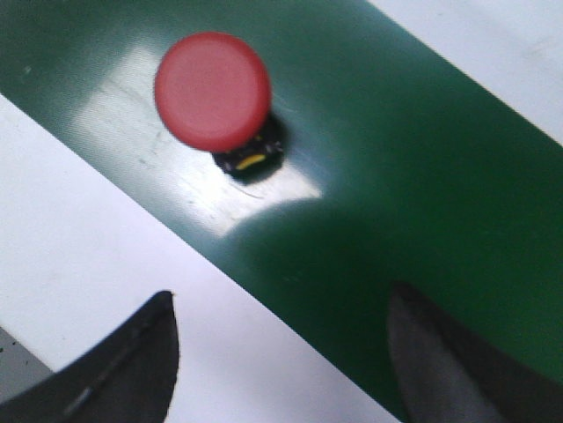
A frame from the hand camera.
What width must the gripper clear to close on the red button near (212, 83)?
1.2 inches
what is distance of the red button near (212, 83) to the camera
4.6 inches
